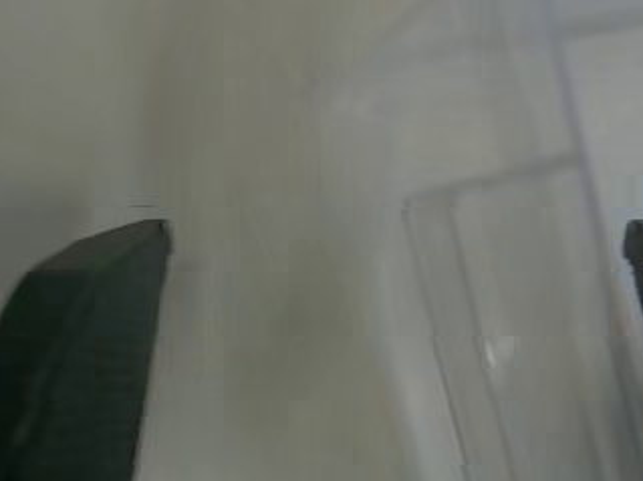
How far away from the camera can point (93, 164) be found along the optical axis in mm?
115

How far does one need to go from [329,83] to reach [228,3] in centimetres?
2.0

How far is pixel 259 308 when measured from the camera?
0.408ft

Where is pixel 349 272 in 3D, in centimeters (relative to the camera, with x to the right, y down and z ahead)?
(0.5, 0.5, 13.0)

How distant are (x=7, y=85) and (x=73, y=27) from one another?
1.3 centimetres

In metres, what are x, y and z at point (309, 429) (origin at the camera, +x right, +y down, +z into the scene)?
(-0.002, 0.029, 0.127)

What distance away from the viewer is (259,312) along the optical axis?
12.4cm

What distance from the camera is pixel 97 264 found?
3.10 inches

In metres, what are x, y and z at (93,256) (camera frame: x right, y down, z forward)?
(-0.023, 0.002, 0.083)

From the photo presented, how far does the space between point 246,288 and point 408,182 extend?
3.2 cm

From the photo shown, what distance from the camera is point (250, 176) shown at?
124 mm

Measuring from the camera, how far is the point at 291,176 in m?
0.126

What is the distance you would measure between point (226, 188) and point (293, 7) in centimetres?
3.1

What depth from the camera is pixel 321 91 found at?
0.128 m

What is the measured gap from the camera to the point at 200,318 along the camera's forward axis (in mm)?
121

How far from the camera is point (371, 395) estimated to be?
13.0cm
